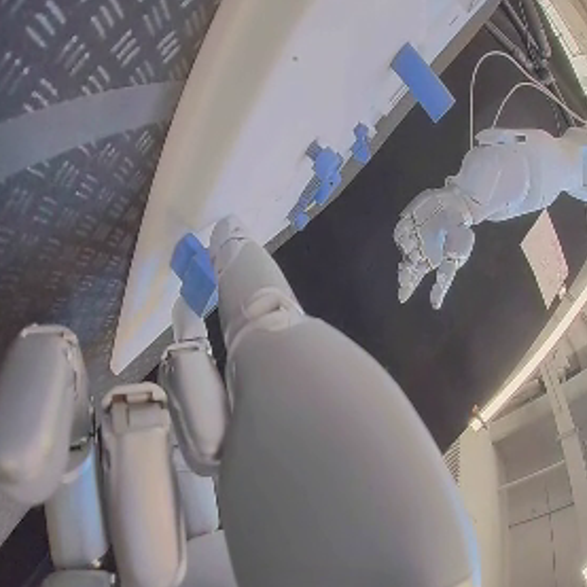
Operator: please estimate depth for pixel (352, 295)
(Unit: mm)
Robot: Roughly 1146 mm.
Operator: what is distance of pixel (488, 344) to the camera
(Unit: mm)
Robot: I'd say 1134 mm.
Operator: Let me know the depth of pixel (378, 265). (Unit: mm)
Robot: Somewhere near 1121 mm.
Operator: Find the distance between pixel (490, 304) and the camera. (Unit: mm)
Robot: Looks like 1109 mm.
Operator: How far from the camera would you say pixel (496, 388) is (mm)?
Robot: 1161 mm from the camera.
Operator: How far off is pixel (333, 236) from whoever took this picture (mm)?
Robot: The camera is 1115 mm from pixel (333, 236).
